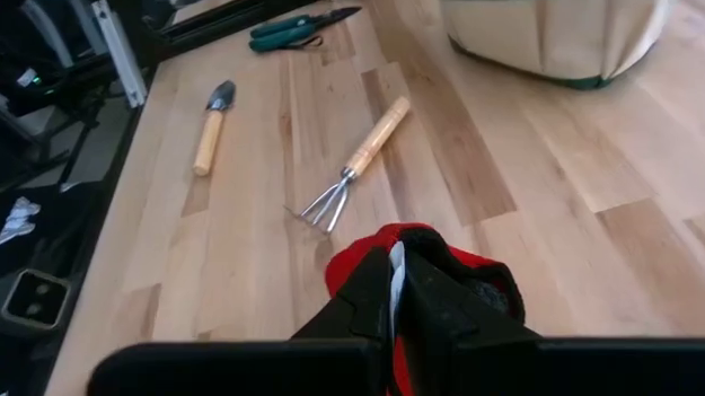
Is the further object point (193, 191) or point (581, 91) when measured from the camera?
point (193, 191)

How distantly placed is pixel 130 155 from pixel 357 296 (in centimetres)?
49.7

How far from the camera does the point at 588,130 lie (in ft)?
0.950

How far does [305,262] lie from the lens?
302mm

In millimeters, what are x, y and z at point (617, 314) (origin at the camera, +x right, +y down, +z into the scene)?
(158, 70, 213)

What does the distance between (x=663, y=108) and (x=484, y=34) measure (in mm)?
157

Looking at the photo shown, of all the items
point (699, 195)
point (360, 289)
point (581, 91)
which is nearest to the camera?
point (360, 289)

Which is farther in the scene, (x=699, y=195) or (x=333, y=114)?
(x=333, y=114)

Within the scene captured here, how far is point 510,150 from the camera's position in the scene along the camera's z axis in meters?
0.301

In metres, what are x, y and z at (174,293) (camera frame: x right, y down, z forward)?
(-0.157, 0.085, 0.325)

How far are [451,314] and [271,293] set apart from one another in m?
0.250

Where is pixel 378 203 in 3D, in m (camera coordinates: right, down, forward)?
(0.022, 0.005, 0.313)

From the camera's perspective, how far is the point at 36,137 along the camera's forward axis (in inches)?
94.28

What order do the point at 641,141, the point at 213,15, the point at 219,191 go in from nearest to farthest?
the point at 641,141 → the point at 219,191 → the point at 213,15

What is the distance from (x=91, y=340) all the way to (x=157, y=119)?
0.297 meters

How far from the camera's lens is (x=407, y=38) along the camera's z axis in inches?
17.10

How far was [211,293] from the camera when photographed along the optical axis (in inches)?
12.31

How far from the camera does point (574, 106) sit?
30.7 cm

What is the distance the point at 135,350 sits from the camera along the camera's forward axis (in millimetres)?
35

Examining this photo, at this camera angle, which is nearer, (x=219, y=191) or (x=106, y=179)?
(x=219, y=191)

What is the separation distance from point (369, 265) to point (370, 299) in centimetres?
1.9

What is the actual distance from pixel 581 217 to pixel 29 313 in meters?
0.438

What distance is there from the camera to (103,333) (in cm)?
32.5
